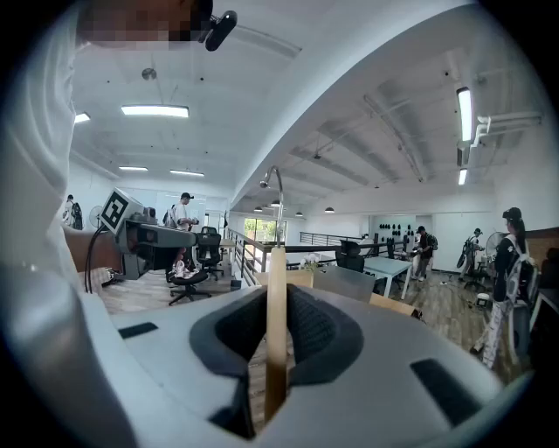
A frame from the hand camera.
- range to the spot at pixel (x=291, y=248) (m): 1.68
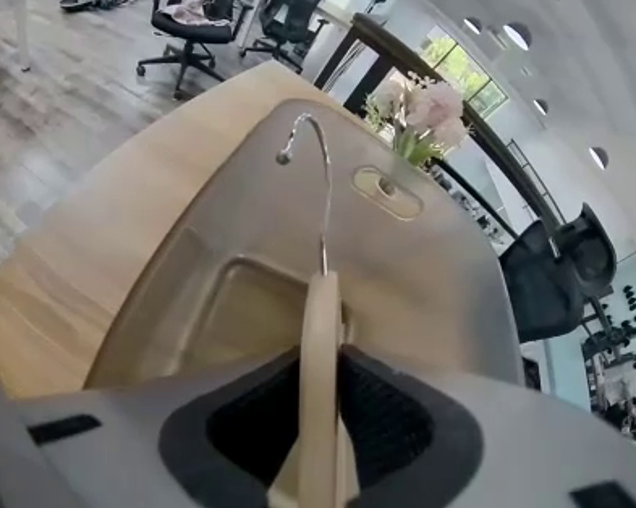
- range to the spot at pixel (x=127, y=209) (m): 0.28
